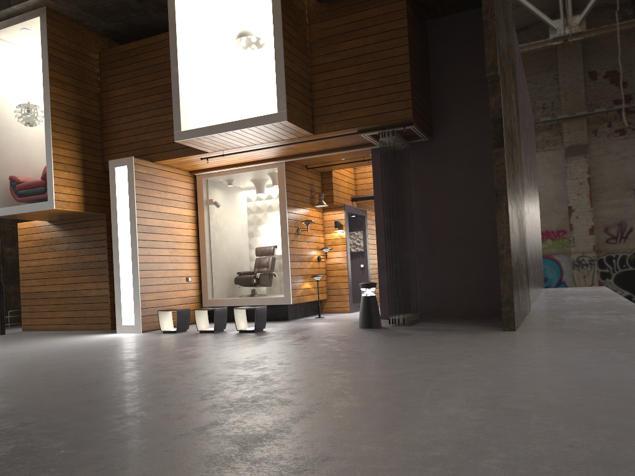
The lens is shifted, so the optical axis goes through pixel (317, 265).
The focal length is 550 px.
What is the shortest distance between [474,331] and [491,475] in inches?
200

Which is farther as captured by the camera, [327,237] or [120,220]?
[327,237]

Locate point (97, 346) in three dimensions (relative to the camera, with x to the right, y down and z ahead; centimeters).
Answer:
(-308, 114, 770)

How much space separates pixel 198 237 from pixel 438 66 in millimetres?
5588

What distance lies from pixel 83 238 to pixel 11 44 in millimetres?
3907

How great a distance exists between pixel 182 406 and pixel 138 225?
653cm

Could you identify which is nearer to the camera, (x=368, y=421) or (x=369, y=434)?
(x=369, y=434)

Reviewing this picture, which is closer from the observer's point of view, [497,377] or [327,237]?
[497,377]

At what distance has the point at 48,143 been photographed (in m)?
9.49

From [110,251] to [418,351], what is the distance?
7126 millimetres

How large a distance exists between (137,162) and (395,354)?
250 inches

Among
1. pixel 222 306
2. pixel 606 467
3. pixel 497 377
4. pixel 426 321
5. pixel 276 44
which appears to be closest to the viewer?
pixel 606 467

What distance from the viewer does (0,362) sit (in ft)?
21.5

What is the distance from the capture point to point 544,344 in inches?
223

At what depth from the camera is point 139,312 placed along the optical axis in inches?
375

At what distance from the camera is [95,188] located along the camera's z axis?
1029 cm

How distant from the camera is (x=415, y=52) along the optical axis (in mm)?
8466

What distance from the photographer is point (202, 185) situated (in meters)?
11.1

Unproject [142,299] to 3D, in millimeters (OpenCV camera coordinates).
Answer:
(-3060, 587, 9593)

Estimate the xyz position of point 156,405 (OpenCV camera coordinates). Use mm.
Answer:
(-1101, 960, 3757)

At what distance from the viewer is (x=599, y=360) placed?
458 cm

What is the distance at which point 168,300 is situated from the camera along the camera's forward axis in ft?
33.5

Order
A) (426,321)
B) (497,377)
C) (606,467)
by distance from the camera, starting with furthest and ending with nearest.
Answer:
(426,321) → (497,377) → (606,467)
